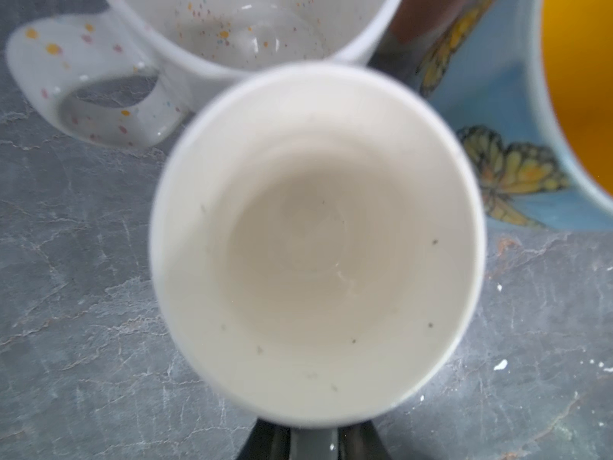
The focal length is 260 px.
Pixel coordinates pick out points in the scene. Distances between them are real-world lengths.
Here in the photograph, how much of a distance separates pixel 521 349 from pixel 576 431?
0.084m

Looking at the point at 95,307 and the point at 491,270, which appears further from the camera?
the point at 491,270

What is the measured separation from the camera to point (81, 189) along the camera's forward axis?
5.97 inches

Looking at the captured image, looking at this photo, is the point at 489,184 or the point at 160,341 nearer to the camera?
the point at 489,184

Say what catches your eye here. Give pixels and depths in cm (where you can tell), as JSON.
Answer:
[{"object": "butterfly mug", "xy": [507, 175], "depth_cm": 6.9}, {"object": "rim-up grey mug", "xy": [317, 238]}]

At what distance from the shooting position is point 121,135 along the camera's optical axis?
0.101 metres

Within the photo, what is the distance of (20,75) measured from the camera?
71mm

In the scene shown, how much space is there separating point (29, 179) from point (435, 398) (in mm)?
285

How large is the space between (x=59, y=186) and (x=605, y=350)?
0.395 meters

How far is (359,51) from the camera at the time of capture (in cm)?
6.4

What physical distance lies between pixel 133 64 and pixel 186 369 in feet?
0.502

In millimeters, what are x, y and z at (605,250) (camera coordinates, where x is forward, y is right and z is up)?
(191, 232, -15)

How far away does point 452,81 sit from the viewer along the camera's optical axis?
79mm

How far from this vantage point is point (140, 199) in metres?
0.155

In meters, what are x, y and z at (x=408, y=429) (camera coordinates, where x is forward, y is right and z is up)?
(0.177, 0.072, -0.132)

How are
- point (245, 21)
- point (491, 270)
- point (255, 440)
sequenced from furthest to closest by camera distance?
point (491, 270), point (245, 21), point (255, 440)

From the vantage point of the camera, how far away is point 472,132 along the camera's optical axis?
0.073 meters

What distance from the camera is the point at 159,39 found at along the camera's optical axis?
0.066 metres
